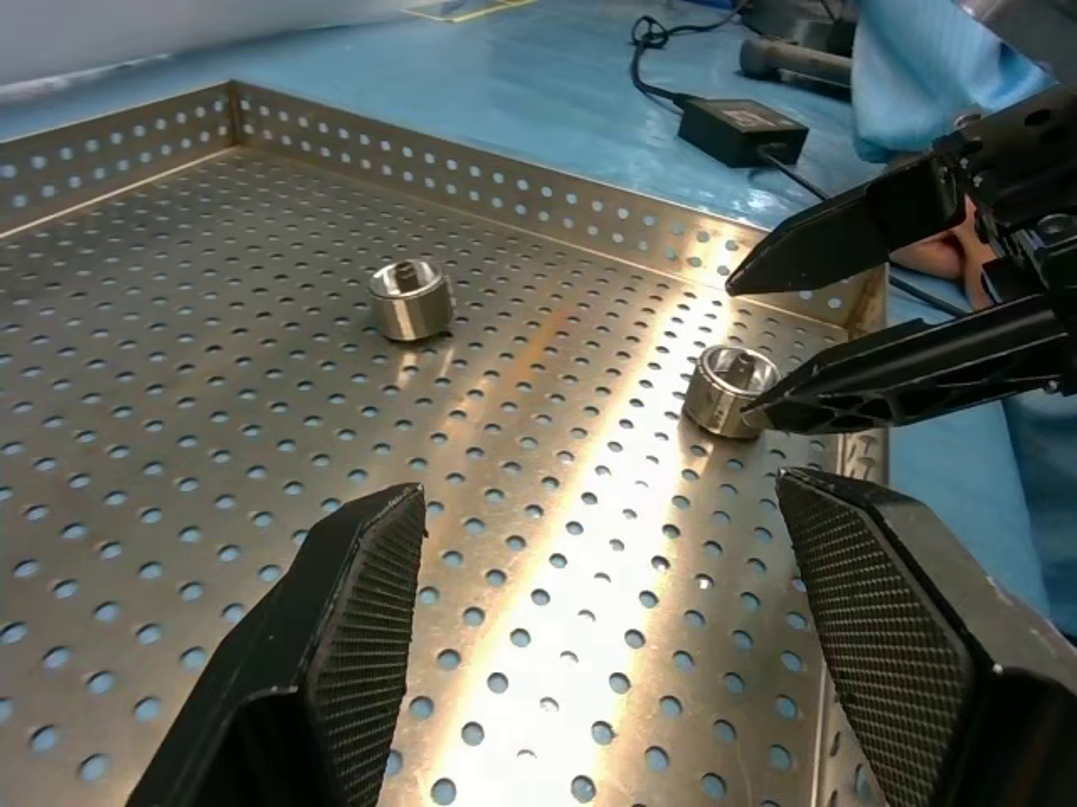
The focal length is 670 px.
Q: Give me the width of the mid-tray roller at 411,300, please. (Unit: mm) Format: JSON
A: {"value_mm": 32}
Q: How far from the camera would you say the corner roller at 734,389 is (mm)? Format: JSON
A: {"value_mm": 245}
